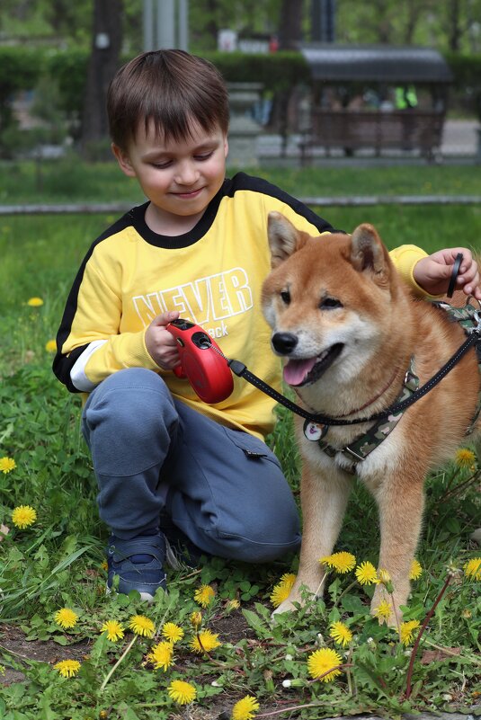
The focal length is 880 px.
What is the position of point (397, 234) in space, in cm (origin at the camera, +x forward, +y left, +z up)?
(647, -116, 93)

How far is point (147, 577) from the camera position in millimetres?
2568

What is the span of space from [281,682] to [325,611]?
11.1 inches

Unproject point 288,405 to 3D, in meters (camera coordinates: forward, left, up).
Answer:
(2.44, -0.13, -0.13)

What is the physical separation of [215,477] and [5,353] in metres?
1.97

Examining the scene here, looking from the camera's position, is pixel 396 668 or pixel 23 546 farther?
pixel 23 546

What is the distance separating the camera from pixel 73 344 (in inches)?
108

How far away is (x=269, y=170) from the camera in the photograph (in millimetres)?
14062

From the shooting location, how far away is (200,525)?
272 centimetres

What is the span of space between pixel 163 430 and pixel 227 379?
0.90ft

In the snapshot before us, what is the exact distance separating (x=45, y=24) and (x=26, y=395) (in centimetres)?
3796

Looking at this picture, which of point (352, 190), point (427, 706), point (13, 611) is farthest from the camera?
point (352, 190)

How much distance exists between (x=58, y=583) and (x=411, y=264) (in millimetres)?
1396

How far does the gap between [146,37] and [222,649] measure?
944cm

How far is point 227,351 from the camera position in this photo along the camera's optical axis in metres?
2.73

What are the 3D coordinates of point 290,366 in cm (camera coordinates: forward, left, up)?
(223, -13, -2)

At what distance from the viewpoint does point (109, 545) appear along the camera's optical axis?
2703 mm

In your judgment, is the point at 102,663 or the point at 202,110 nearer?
the point at 102,663

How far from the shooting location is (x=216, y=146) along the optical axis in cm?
269

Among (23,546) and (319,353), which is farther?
(23,546)

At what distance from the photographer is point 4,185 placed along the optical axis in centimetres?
1078

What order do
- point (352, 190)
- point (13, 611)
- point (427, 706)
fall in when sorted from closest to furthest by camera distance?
point (427, 706) < point (13, 611) < point (352, 190)

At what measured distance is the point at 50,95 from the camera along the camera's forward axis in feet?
37.7
